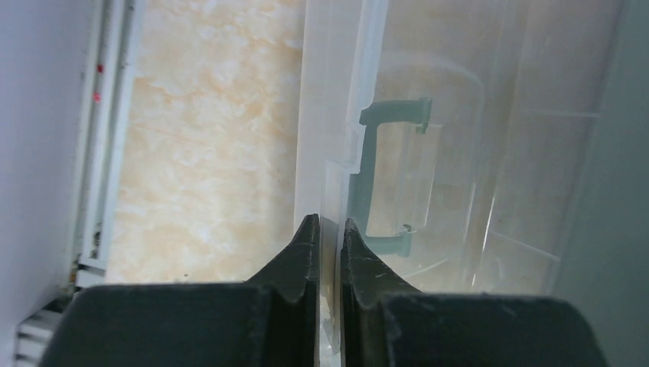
> Checking: how far is the spot at (288, 102) from my camera right now?
A. 6.8 in B. 12.0 in C. 3.9 in
B
> Checking: how far is the translucent lid at pixel (428, 100) from my camera right now?
A. 11.7 in B. 24.6 in C. 5.6 in
A
> Checking: how far is the spot at (440, 27) from my camera right now?
A. 11.2 in B. 7.5 in C. 16.8 in
A
> Checking: how far is the spot at (451, 162) from my camera right now?
A. 2.3 in B. 7.0 in C. 4.0 in D. 12.3 in
D
> Checking: how far is the spot at (284, 23) from my camera right now?
A. 100.5 in B. 48.5 in C. 11.3 in D. 23.4 in
C
